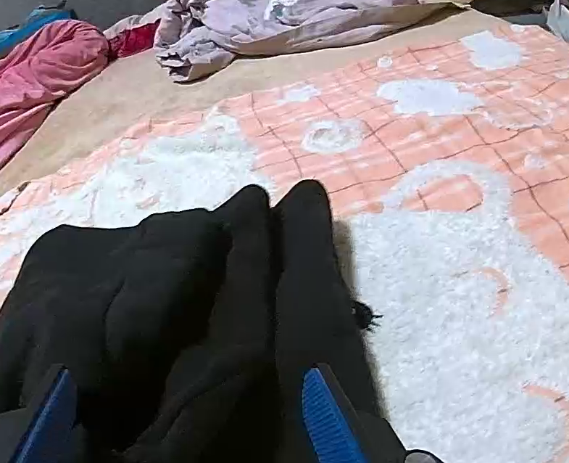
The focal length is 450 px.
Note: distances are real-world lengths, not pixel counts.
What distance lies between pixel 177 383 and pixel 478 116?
1.165ft

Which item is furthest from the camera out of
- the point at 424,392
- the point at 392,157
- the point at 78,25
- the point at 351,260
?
the point at 78,25

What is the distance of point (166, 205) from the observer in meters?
0.412

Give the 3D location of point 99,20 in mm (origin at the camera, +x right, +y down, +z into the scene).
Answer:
(-773, -965, 1721)

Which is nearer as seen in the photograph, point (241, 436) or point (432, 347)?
point (241, 436)

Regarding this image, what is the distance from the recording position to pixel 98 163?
58.9 centimetres

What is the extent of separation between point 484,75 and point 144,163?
41.8cm

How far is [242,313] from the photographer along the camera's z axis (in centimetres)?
21.1

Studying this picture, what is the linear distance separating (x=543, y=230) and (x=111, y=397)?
0.258 meters

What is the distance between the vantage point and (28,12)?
1.674 meters

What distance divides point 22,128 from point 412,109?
0.978 meters

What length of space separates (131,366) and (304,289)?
9.6cm

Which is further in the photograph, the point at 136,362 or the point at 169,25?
the point at 169,25

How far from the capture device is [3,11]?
65.32 inches

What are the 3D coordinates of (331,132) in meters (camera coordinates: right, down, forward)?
(0.049, -0.098, 0.439)

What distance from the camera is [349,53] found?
2.223 feet

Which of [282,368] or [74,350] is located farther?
[282,368]

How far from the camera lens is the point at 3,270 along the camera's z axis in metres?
0.408

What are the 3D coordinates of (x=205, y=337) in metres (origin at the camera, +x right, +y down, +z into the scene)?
(-0.036, 0.049, 0.201)

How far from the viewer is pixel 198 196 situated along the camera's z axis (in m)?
0.408

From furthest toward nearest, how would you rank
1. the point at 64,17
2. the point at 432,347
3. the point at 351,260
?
the point at 64,17
the point at 351,260
the point at 432,347

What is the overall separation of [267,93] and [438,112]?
0.268 meters

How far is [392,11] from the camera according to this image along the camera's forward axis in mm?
701
